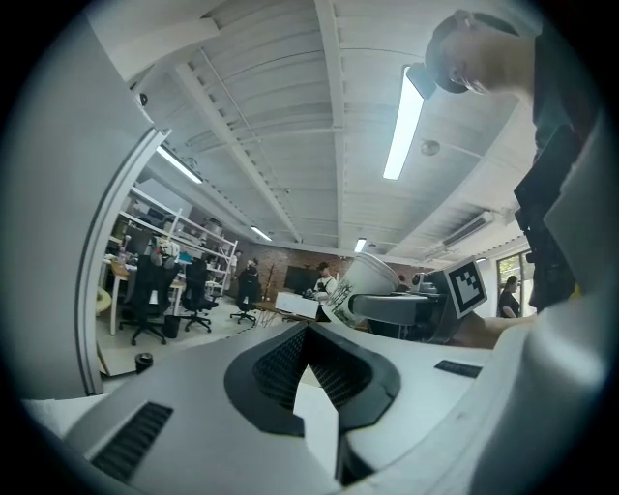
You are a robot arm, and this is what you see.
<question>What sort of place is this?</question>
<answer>an indoor workshop or office</answer>
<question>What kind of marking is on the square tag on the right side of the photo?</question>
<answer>a black and white blocky marker pattern</answer>
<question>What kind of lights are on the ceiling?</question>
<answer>long, bright white strip lights</answer>
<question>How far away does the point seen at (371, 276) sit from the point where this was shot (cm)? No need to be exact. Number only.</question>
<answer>18</answer>
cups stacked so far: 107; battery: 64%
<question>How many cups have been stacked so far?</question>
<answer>107 cups</answer>
